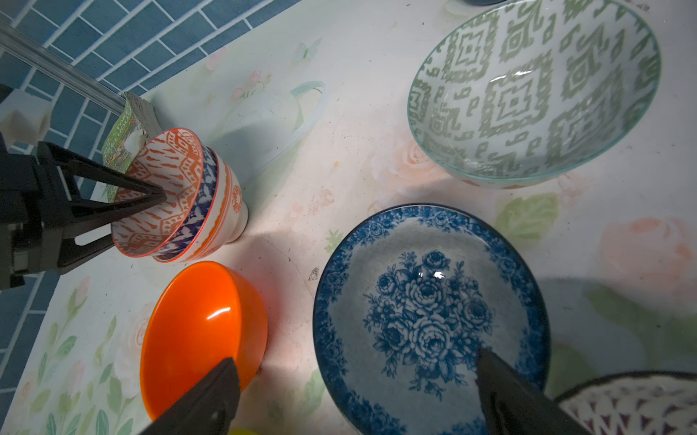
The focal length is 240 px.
Horizontally speaking, is the patterned orange-white bowl near 168,164 right of the tool tip? no
After going 10 inches forward, am I still short of the patterned orange-white bowl near 168,164? no
Is the shallow blue floral bowl near 427,290 rightward of where the gripper currently is? yes
tcp to the shallow blue floral bowl near 427,290 along the approach axis, how far 2.8 inches
To aim straight at the patterned orange-white bowl near 168,164, how far up or down in the gripper frame should the gripper travel? up by 1.1 inches
